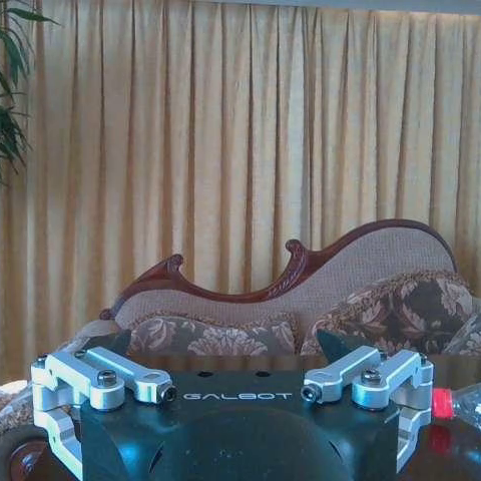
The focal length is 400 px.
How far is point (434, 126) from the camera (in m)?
2.406
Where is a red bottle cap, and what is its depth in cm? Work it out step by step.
Location: (442, 396)
Opposite edges: (443, 389), (443, 418)
Size in the image = 418 - 389 = 29 px
Real size ≈ 3.2 cm
Distance from the camera = focal length * real size / size in the image = 400 * 3.2 / 29 = 44.1 cm
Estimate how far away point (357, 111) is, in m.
2.387
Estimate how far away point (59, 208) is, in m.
2.271
